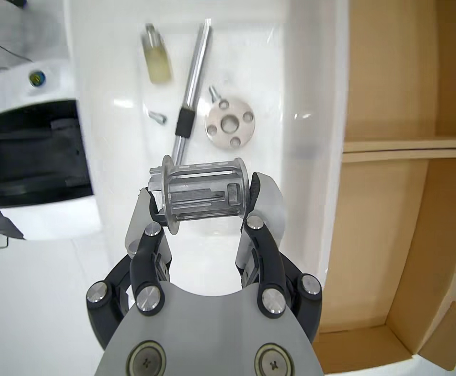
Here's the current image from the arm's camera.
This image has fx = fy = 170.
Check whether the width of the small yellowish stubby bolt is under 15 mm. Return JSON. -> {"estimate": false}
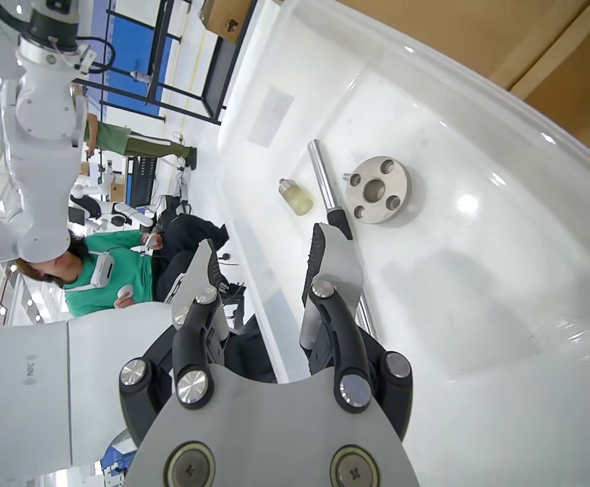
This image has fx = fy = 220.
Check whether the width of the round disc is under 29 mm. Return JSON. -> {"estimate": false}
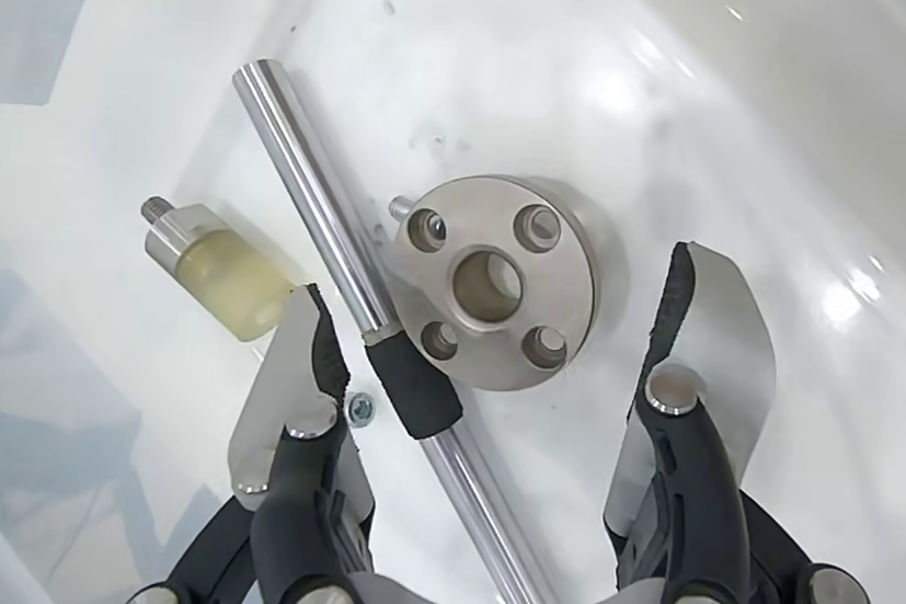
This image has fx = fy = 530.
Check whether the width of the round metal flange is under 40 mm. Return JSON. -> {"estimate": false}
